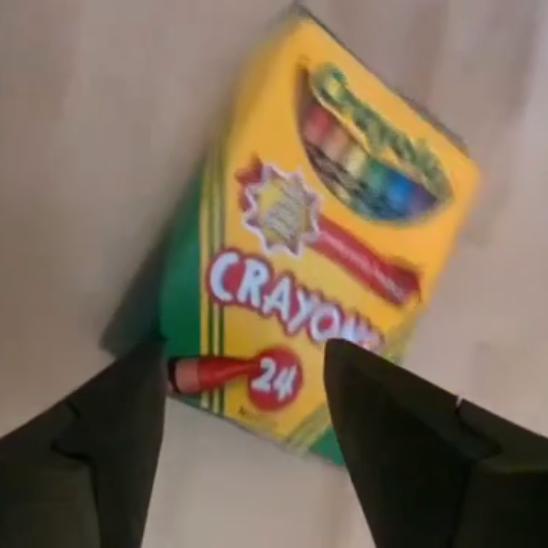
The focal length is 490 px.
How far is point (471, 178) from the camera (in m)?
0.143
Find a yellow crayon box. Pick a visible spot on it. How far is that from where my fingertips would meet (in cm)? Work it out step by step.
Where the fingertips would meet: at (249, 364), depth: about 11.0 cm
Yellow crayon box: at (321, 259), depth: about 12.4 cm
Forward = object depth - fingertip depth = 12.4 - 11.0 = 1.4 cm
Right of the fingertips: about 2.0 cm
Down from the fingertips: about -2.4 cm
Distance = sqrt(forward^2 + right^2 + down^2) = sqrt(1.4^2 + 2.0^2 + (-2.4)^2) = 3.4 cm
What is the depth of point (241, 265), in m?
0.118
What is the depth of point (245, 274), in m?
0.119
